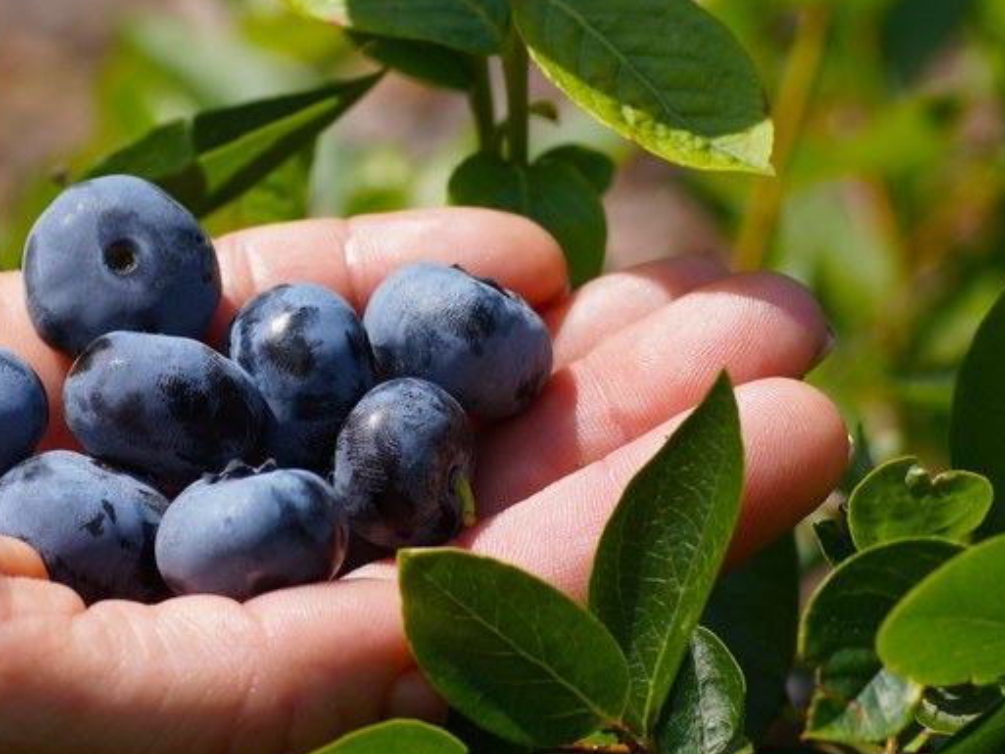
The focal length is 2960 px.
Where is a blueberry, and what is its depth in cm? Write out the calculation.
Location: (163, 408)
Edge pixels: (65, 382), (263, 431)
Size in pixels = sqrt((263 - 65)^2 + (431 - 382)^2) = 204 px
Actual size ≈ 1.8 cm
Depth = focal length * actual size / size in pixels = 2960 * 1.8 / 204 = 26.1 cm
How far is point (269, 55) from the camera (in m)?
0.378
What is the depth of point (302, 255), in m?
0.280
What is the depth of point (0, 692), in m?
0.217
